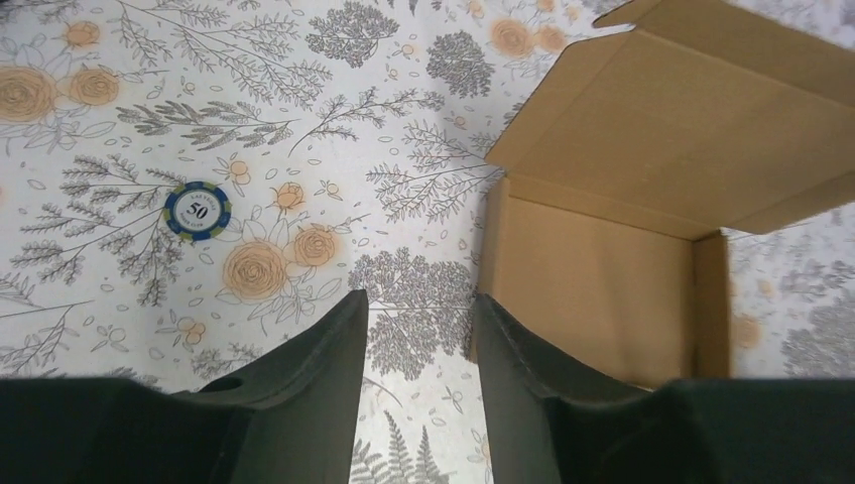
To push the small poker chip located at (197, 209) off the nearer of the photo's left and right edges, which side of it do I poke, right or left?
right

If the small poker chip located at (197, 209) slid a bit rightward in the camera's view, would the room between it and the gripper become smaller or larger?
smaller

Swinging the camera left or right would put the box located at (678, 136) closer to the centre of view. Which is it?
right

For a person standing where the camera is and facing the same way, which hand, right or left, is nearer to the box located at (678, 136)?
right

